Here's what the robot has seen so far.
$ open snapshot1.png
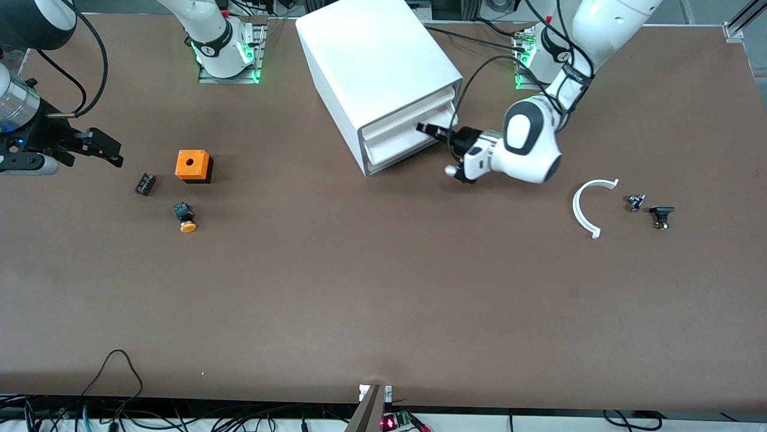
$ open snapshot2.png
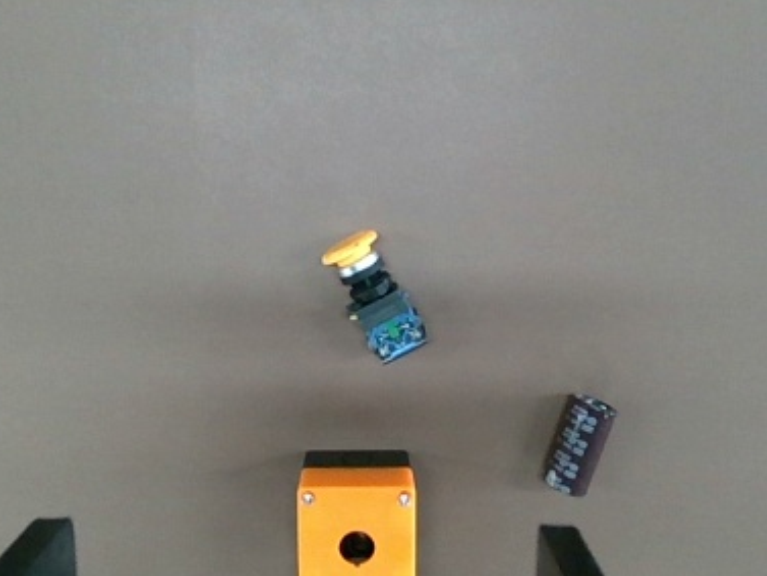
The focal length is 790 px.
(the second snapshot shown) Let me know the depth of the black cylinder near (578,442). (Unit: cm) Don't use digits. Fifty-one centimetres
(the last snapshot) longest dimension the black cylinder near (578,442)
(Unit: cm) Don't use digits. Seven centimetres
